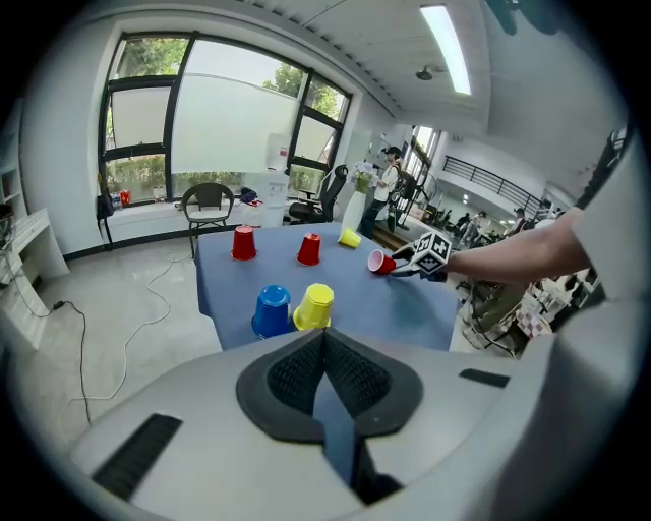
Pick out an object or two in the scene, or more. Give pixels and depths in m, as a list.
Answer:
- blue cup (272, 310): 0.214 m
- yellow cup (316, 306): 0.245 m

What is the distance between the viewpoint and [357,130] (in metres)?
2.32

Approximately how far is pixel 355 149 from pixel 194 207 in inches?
102.42

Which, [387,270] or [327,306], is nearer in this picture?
[327,306]

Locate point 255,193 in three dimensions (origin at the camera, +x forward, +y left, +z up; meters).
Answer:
(2.081, 0.988, 0.898)

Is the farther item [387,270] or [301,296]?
[387,270]

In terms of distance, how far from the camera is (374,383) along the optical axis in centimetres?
6.4

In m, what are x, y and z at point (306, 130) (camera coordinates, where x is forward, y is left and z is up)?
(2.166, 0.269, 2.087)

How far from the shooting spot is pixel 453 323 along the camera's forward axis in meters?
0.36

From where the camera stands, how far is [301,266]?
44.4cm

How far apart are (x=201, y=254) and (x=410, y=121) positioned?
4314mm

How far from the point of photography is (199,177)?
1578 millimetres

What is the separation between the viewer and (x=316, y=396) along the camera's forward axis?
17.5 centimetres

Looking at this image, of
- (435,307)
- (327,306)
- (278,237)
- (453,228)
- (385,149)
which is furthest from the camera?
(453,228)

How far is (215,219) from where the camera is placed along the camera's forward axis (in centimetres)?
133.8

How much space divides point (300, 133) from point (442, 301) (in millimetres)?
2854

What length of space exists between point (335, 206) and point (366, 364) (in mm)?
2998

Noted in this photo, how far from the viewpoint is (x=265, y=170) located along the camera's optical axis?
5.595ft
